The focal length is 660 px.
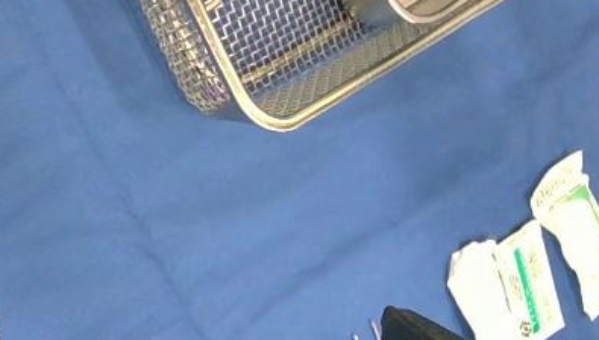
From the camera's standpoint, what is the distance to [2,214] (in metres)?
0.299

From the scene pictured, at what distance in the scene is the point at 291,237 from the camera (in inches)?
15.39

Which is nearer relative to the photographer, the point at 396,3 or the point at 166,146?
the point at 166,146

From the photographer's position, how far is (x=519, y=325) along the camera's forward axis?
0.499m

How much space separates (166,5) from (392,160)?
189 mm

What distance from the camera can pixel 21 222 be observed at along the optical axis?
0.996 feet

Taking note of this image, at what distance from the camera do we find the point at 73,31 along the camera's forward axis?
318 mm

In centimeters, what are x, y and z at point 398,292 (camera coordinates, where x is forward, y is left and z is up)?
(43.7, -6.3, -8.0)

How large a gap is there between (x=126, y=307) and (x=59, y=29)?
145 millimetres

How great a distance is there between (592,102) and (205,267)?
339mm

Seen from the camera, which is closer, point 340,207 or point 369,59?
point 369,59

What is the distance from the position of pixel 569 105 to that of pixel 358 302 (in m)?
0.230

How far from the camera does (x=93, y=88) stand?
324 millimetres

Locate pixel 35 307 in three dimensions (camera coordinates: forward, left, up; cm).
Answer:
(30.7, 13.1, -6.8)

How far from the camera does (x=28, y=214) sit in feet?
1.002

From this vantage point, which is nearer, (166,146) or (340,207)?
(166,146)

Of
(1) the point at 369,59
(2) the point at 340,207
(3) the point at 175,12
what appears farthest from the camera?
(2) the point at 340,207

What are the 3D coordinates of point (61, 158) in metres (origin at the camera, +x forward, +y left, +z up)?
(0.314, 0.118, 0.006)

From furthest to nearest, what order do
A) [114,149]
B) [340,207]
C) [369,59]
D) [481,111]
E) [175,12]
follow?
[481,111] → [340,207] → [369,59] → [114,149] → [175,12]

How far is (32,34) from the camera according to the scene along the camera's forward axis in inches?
12.08

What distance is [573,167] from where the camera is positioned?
524mm

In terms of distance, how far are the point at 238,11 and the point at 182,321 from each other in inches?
6.81

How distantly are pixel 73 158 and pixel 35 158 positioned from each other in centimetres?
1.9
